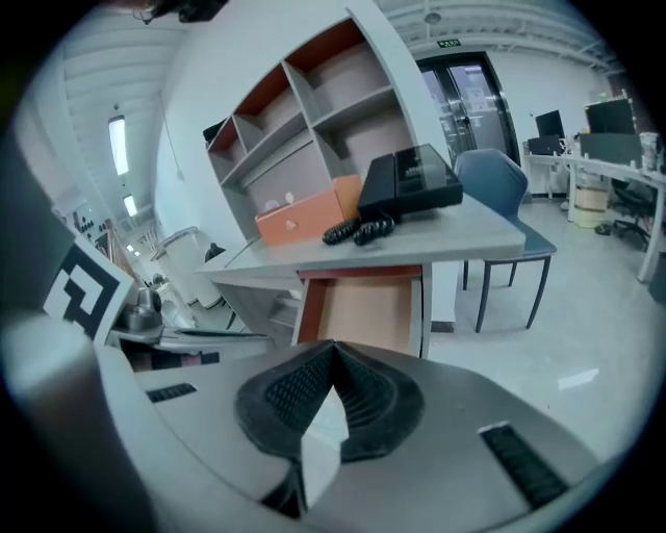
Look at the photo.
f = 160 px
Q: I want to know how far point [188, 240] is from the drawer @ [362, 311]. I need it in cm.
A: ~169.7 centimetres
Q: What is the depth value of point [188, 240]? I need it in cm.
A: ~115.7 centimetres
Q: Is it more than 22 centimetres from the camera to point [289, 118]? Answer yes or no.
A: Yes
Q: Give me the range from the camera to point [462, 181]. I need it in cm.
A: ~65.4 centimetres
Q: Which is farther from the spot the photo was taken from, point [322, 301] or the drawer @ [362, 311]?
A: Point [322, 301]
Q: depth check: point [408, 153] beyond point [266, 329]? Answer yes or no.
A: No
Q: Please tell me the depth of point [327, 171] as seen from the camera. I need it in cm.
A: ~43.5 centimetres
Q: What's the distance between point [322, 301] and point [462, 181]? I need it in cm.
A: ~94.2 centimetres
